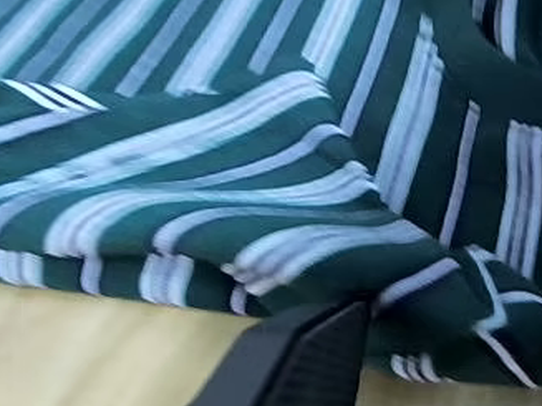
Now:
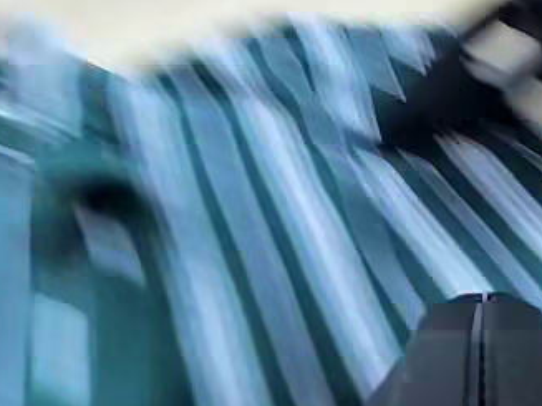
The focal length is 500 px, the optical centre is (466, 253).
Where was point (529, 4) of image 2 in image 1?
out of view
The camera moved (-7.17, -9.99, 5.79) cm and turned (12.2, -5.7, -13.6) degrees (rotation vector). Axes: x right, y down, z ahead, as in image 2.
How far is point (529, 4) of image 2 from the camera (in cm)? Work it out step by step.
Match in image 1: out of view, so can't triangulate
Depth: about 19.8 cm
